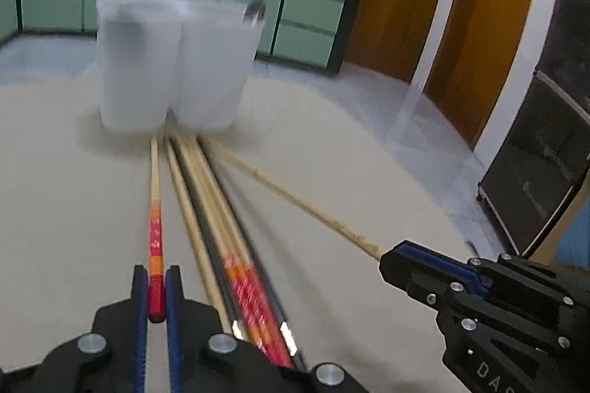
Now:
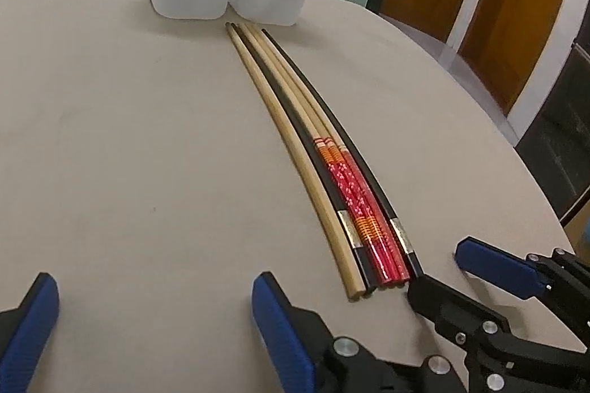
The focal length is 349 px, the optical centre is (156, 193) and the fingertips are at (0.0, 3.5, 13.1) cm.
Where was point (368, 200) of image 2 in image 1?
[264, 310]
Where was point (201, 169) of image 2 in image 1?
[123, 292]
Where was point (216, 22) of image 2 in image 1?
[156, 135]
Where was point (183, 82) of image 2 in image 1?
[117, 208]
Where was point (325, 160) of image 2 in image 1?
[229, 276]
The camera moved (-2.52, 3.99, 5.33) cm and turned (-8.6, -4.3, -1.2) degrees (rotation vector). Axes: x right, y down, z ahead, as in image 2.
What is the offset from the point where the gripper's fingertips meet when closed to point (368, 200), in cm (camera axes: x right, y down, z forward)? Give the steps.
Match in image 1: (264, 310)
Lens distortion: too large to triangulate
Depth ≈ 15.1 cm
Right of the camera ≈ 10.6 cm
Down from the camera ≈ 0.4 cm
Offset = (right, down, depth) − fingertips = (10.6, 0.4, 15.1) − (0.0, 3.5, 13.1) = (10.6, -3.1, 2.0) cm
Would the fingertips close on that exact spot? no
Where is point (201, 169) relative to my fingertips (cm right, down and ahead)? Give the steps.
Match in image 1: (123, 292)
Lens distortion: small
Without the rotation = (123, 292) rotated by (8.6, 4.3, 1.2) degrees = (148, 237)
Shift in y = 237 − 169 = 68 px
Pixels from centre = 237 − 193 = 44 px
Depth = (focal length × move down − pixels from centre × move ahead) ÷ shift = (349 × 3.99 − 44 × 5.33) ÷ 68 = (1392.51 − 234.52) ÷ 68 = 1157.99 ÷ 68 = 17.0 cm
Right of the camera = (x − centre x) × depth ÷ focal length = (201 − 156) × 17.0 ÷ 349 = 2.2 cm
Down from the camera = (y − centre y) × depth ÷ focal length = (169 − 193) × 17.0 ÷ 349 = -1.2 cm
Offset = (right, down, depth) − fingertips = (2.2, -1.2, 17.0) − (0.0, 3.5, 13.1) = (2.2, -4.7, 3.9) cm
Would the fingertips close on that exact spot? no
